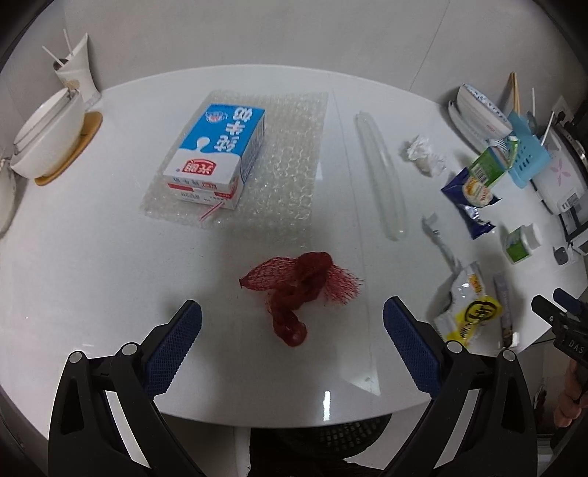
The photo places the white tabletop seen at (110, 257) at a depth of 17.8 centimetres.
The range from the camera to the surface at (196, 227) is 20.2 centimetres.
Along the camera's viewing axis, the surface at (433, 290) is 20.1 centimetres out.
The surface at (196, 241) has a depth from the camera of 19.6 centimetres.
